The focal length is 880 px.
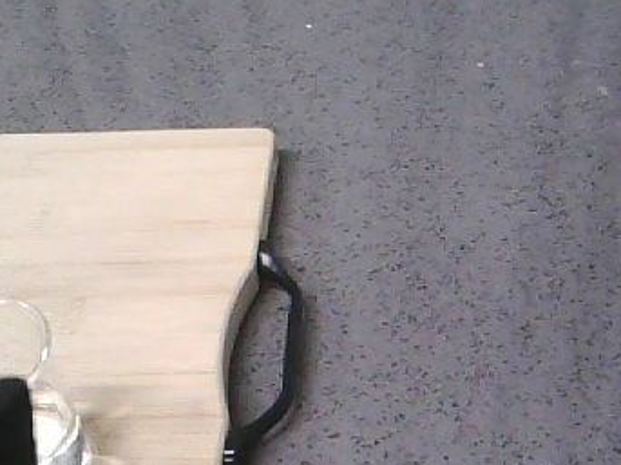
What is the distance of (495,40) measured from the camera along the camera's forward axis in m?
0.536

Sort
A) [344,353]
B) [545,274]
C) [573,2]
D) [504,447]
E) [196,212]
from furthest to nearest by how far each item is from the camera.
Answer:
[573,2]
[196,212]
[545,274]
[344,353]
[504,447]

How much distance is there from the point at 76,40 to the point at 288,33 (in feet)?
0.445

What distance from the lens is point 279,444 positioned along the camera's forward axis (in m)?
0.332

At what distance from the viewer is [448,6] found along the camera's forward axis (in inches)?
22.51

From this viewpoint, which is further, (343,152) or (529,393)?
(343,152)

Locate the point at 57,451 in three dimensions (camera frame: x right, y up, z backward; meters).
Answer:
(-0.082, -0.071, -0.299)

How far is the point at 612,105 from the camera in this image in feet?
1.553

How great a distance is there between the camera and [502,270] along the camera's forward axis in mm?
388

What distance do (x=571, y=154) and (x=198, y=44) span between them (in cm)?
24.8

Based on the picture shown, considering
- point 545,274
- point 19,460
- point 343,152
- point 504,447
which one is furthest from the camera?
point 343,152

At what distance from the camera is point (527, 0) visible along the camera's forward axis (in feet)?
1.869

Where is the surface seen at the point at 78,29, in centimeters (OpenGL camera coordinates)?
(-15.0, 13.2, -58.6)

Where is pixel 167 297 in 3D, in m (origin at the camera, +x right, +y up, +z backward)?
(-0.058, -0.027, -0.370)

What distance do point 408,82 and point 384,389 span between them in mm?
223

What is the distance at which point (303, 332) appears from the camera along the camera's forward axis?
372 millimetres

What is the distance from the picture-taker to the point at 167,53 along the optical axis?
55.4 centimetres

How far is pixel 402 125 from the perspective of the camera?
477 millimetres

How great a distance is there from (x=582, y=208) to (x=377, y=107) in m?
0.134

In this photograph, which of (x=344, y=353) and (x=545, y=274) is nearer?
(x=344, y=353)

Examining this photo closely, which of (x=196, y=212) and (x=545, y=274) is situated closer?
(x=545, y=274)

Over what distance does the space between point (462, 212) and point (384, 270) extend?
5.3cm

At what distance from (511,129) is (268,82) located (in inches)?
5.79
